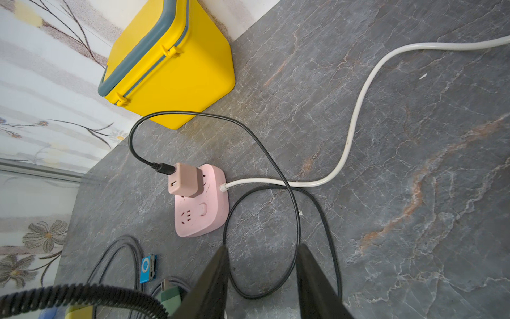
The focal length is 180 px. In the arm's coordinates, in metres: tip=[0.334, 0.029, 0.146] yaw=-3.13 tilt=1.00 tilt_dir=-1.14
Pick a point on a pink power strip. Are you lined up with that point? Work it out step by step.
Pink power strip: at (203, 213)
Spot straight below the gripper: (325, 248)
Error right in the image ≈ -0.163 m
Error up in the image ≈ 0.042 m
Image right, in the arm's axes = (cos(yaw), sin(yaw)) = (cos(-3.13), sin(-3.13)) = (-1.000, -0.012)
Image up, in the arm's axes = (-sin(yaw), cos(yaw)) = (0.012, -1.000)
Move = error right · image right + error up · image up = -0.163 · (-1.000, -0.012) + 0.042 · (0.012, -1.000) = (0.164, -0.040) m
Target = tip + move = (0.334, 0.029) + (0.164, -0.040) = (0.498, -0.011) m
Distance to move = √(0.164² + (-0.040)²) = 0.169 m
Lined up (within 0.02 m)? 0.169 ≥ 0.02, so no
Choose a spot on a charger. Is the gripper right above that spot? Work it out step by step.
Charger: at (184, 180)
Spot straight below the gripper: (325, 248)
Error right in the image ≈ -0.170 m
Error up in the image ≈ 0.082 m
Image right, in the arm's axes = (cos(yaw), sin(yaw)) = (cos(-3.13), sin(-3.13)) = (-1.000, -0.012)
Image up, in the arm's axes = (-sin(yaw), cos(yaw)) = (0.012, -1.000)
Move = error right · image right + error up · image up = -0.170 · (-1.000, -0.012) + 0.082 · (0.012, -1.000) = (0.171, -0.080) m
Target = tip + move = (0.334, 0.029) + (0.171, -0.080) = (0.505, -0.051) m
Distance to move = √(0.171² + (-0.080)²) = 0.189 m
Lined up (within 0.02 m)? 0.189 ≥ 0.02, so no
